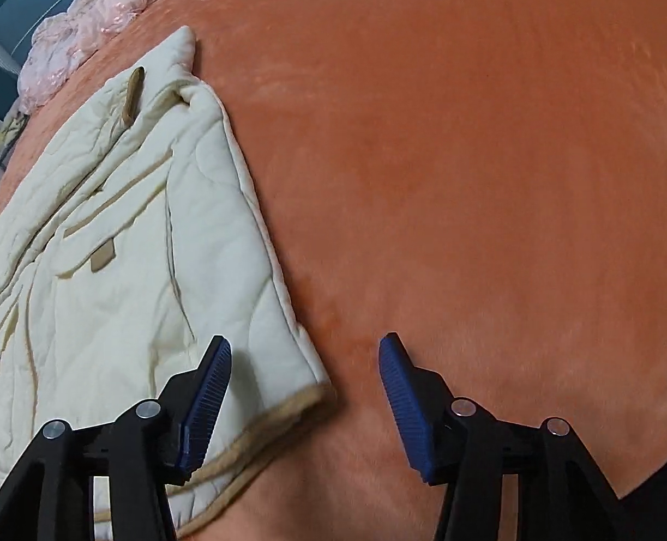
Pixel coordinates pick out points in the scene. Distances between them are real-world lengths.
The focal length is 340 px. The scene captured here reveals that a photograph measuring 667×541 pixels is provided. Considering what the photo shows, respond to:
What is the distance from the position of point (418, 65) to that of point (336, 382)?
0.708 feet

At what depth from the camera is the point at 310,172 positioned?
0.653 ft

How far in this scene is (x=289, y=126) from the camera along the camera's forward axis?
224mm

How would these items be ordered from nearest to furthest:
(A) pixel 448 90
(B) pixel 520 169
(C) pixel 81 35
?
(B) pixel 520 169 → (A) pixel 448 90 → (C) pixel 81 35

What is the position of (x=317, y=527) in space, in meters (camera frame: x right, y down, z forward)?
(-0.004, 0.113, 0.117)

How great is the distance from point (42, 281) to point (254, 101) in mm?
271

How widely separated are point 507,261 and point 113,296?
0.23 m

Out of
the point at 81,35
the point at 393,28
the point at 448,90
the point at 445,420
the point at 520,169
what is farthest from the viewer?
the point at 81,35

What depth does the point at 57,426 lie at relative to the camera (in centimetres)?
6.0

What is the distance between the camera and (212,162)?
0.20m

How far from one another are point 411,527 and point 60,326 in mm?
277

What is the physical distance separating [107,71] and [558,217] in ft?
2.86

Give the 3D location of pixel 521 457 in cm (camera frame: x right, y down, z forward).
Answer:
(4.8, 4.7, 6.6)

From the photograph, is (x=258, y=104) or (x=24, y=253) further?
(x=24, y=253)

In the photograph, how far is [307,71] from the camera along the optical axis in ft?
0.81

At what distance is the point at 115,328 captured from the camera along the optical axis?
17.7 centimetres

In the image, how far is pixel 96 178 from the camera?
0.26m

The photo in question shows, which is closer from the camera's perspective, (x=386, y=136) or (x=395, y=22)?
(x=386, y=136)

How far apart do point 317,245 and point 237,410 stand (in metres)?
0.09

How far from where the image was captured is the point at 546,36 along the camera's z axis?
182 mm

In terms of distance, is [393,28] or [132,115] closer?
[393,28]

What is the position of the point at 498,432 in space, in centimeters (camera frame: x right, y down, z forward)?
(4.2, 4.0, 7.0)

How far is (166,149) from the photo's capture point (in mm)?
226
